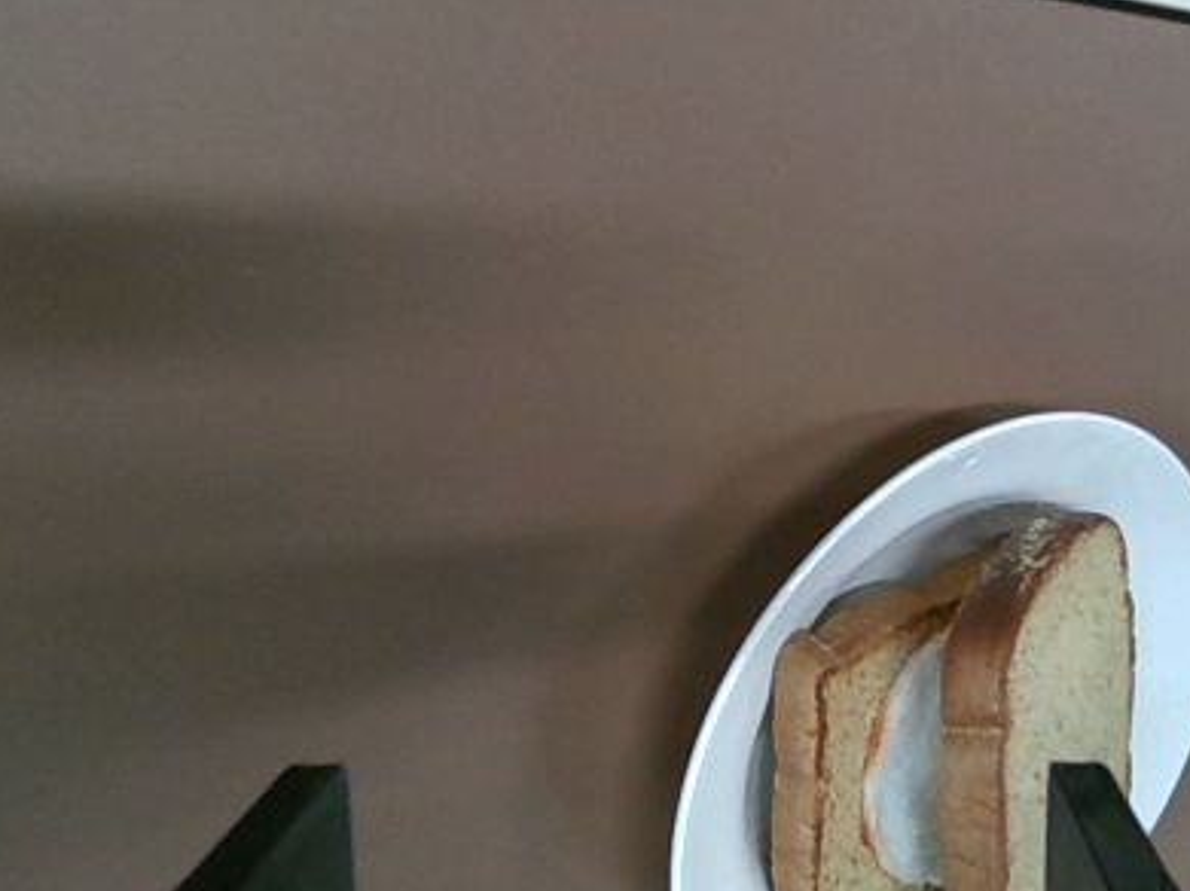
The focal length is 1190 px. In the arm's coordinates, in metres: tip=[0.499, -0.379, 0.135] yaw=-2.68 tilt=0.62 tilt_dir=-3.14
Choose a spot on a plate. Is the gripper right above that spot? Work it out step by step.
Plate: pixel (1170, 605)
Going straight down, the gripper lands at: (406, 444)
Error right in the image ≈ 0.248 m
Error up in the image ≈ -0.118 m
Image right, in the arm's axes = (cos(yaw), sin(yaw)) = (cos(-2.68), sin(-2.68)) = (-0.895, -0.445)
Image up, in the arm's axes = (-sin(yaw), cos(yaw)) = (0.445, -0.895)
Move = error right × image right + error up × image up = 0.248 × (-0.895, -0.445) + (-0.118) × (0.445, -0.895) = (-0.274, -0.005) m
Goal = tip + move = (0.499, -0.379) + (-0.274, -0.005) = (0.225, -0.384) m
Length of the move = √((-0.274)² + (-0.005)²) = 0.274 m
Lined up (within 0.02 m)? 0.274 ≥ 0.02, so no
